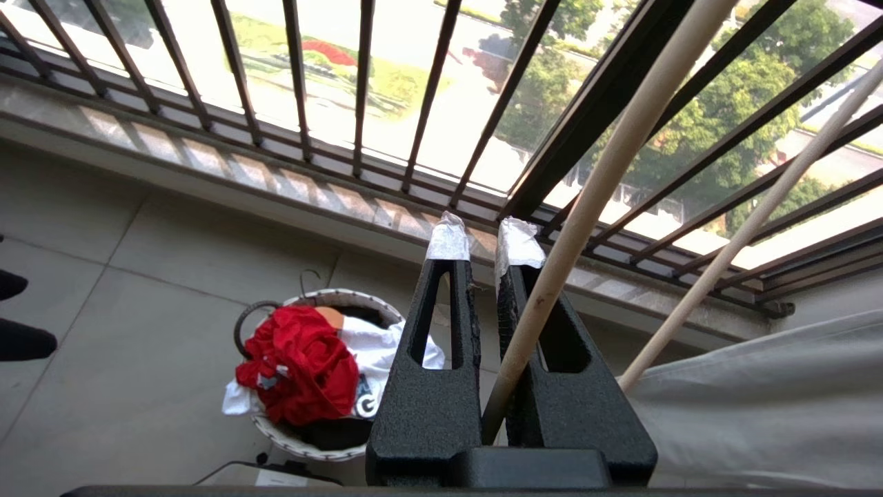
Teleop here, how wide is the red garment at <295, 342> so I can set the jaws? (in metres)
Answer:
Around 0.241 m, I'd say.
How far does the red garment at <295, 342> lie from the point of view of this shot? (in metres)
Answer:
About 0.852 m from the camera.
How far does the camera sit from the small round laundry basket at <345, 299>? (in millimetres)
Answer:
That's 1019 mm.
